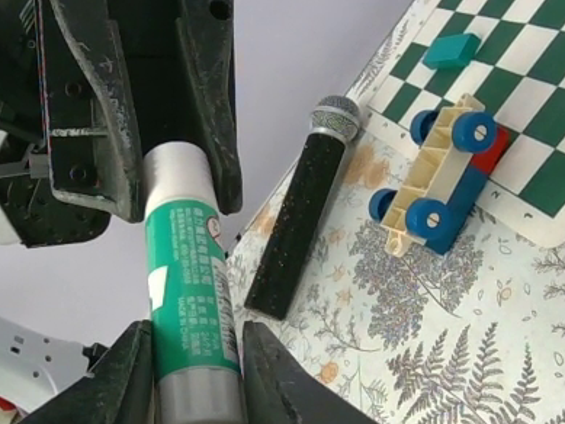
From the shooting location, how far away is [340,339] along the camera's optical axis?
1.675 ft

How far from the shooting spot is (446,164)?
438 mm

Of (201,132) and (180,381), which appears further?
(201,132)

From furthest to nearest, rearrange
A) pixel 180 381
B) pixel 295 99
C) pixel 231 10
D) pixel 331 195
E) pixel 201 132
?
pixel 295 99 > pixel 331 195 > pixel 231 10 > pixel 201 132 > pixel 180 381

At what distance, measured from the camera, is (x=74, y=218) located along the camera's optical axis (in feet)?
1.16

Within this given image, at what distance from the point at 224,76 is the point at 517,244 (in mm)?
277

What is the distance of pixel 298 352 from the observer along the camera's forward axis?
1.803ft

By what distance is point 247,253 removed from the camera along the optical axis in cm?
73.2

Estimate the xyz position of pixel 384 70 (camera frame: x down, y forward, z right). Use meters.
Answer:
(-0.144, 0.673, 0.101)

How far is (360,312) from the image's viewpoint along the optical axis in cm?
50.7

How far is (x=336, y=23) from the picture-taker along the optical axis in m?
0.78

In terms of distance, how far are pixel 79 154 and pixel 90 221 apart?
13.9 cm

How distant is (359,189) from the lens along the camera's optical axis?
0.60m

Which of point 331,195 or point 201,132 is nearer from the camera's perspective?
point 201,132

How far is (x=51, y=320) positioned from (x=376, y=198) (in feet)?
1.89

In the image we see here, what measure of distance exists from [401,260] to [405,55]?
0.24 metres

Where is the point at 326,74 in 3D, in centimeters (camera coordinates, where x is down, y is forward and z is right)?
(-16.8, 80.3, 5.1)

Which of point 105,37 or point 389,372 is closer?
point 105,37

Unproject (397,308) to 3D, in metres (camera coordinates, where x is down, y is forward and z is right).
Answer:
(0.072, 0.474, 0.083)

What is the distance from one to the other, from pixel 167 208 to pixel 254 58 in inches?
25.14

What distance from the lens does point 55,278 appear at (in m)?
0.84

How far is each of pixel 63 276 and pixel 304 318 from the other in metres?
0.42

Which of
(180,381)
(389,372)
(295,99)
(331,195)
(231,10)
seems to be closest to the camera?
(180,381)
